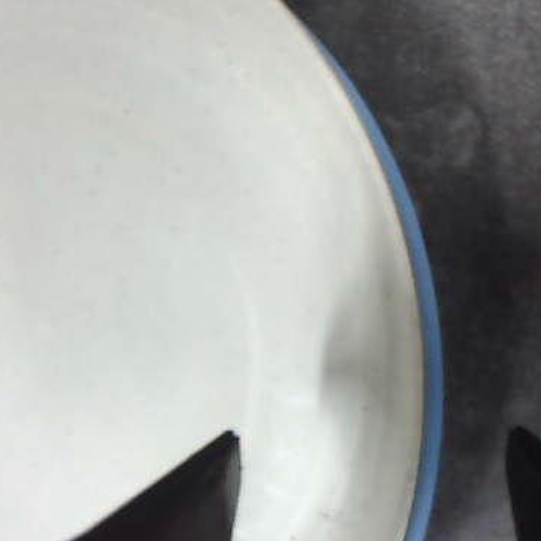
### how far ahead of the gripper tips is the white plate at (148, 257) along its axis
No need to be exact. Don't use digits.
five centimetres

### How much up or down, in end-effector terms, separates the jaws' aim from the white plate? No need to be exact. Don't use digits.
up: two centimetres

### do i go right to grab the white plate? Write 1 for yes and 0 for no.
0

